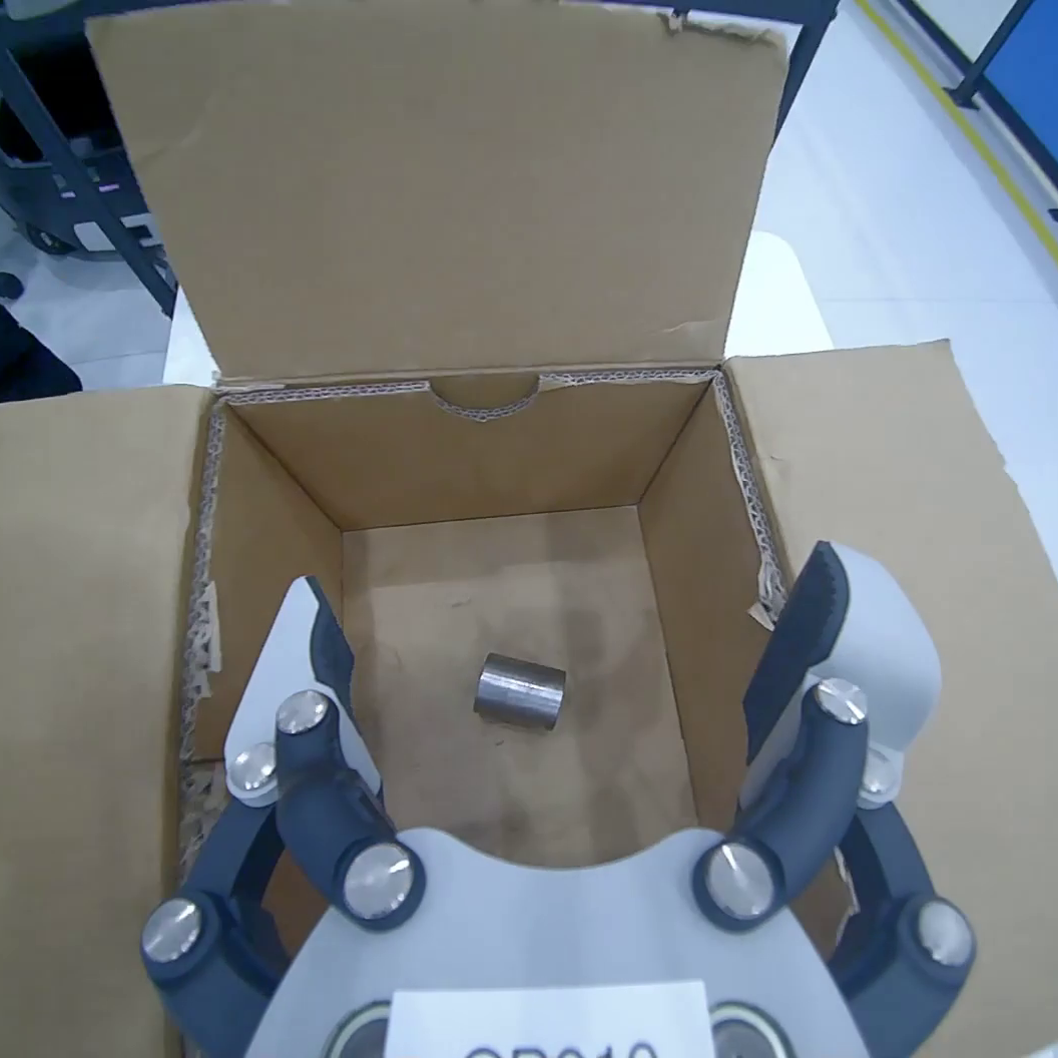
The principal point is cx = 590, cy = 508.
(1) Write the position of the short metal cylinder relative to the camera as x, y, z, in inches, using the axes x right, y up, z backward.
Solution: -1.5, -3.8, -11.3
